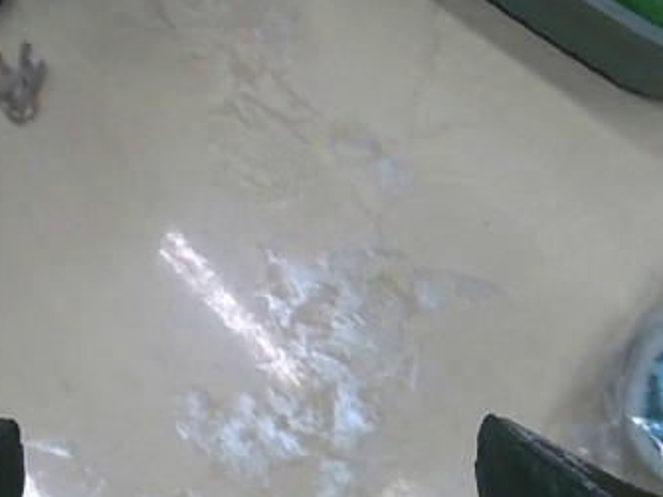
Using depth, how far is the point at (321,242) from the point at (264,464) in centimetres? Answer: 11.9 centimetres
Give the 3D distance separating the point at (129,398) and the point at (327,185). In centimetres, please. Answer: 15.4 centimetres
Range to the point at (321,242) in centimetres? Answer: 41.2 centimetres
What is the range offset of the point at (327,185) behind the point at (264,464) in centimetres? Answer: 6.2 centimetres
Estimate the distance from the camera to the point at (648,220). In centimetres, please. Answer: 41.1 centimetres
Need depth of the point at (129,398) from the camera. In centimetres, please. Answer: 38.0 centimetres
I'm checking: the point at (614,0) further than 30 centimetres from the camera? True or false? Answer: True
